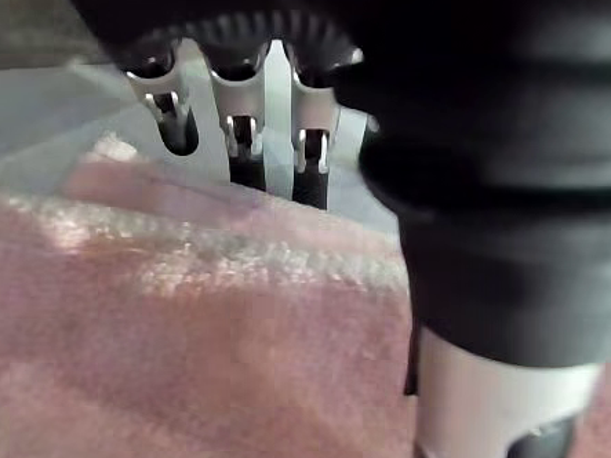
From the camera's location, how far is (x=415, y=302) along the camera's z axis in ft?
0.263

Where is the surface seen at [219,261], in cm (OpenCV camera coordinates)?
(-2.9, 1.1, 14.2)

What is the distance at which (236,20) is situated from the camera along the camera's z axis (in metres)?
0.077

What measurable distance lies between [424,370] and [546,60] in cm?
5.9

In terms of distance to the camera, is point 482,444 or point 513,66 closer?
point 513,66

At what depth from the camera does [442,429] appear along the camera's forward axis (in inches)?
3.31

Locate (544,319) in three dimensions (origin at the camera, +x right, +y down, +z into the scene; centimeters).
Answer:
(3.4, 1.3, 6.2)

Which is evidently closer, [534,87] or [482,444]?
[534,87]

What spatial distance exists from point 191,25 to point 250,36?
0.042ft

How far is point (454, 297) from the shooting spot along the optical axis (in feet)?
0.223

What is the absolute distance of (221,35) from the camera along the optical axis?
8.5cm

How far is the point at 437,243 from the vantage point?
2.59 inches

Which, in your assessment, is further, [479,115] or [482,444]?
[482,444]

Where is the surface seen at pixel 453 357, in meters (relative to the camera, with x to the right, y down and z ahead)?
(0.026, 0.023, 0.075)

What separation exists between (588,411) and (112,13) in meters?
0.154

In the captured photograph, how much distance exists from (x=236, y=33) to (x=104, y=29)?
2.6 centimetres

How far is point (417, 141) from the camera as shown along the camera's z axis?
0.210 feet

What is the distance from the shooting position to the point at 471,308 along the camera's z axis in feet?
0.217

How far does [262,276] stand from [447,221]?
84 mm

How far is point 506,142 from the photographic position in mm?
57
